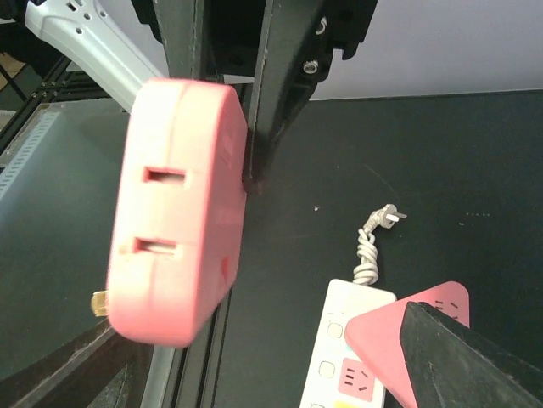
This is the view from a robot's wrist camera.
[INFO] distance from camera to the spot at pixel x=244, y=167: 10.3cm
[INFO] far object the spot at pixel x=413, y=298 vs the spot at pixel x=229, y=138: the spot at pixel x=413, y=298
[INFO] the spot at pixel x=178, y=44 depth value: 10.6cm
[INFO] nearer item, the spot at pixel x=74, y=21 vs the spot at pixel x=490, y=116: the spot at pixel x=74, y=21
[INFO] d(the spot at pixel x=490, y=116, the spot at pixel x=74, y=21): 62.4cm
